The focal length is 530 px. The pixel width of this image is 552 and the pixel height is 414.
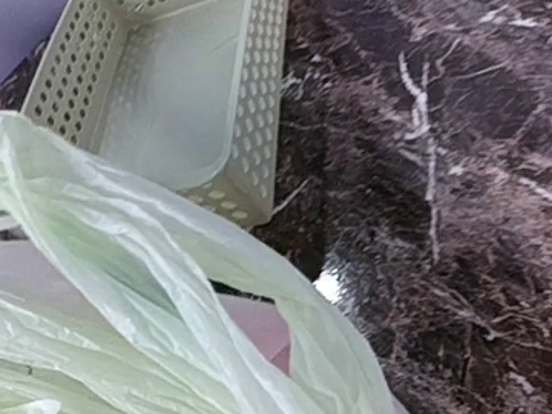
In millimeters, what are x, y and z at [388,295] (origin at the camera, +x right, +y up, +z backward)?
(65, -51, -295)

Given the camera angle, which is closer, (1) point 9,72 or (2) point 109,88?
(2) point 109,88

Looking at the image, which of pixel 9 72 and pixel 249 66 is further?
pixel 9 72

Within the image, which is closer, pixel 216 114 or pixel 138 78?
pixel 216 114

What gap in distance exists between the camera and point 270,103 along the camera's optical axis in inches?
14.70

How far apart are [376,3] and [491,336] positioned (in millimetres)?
290

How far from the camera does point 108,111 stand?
1.575 ft

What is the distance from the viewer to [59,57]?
1.448 feet

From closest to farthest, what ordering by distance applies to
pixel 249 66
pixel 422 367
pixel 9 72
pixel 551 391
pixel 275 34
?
pixel 551 391, pixel 422 367, pixel 249 66, pixel 275 34, pixel 9 72

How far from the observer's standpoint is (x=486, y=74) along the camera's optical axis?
340mm

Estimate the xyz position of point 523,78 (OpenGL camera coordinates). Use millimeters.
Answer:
(168, 90, -326)

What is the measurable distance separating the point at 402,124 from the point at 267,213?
109mm

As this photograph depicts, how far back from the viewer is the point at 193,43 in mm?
478

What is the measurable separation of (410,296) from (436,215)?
0.053 m

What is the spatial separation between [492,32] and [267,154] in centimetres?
19.1

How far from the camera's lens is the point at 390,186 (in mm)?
328

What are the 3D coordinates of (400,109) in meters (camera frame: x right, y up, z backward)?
(0.086, 0.068, -0.354)

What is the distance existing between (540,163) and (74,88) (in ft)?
1.285

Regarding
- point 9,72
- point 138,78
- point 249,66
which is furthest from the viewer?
point 9,72

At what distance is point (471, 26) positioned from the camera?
1.200ft

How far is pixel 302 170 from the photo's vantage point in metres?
0.361

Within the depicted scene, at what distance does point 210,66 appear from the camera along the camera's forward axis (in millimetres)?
449

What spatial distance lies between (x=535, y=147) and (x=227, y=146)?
18.9 cm
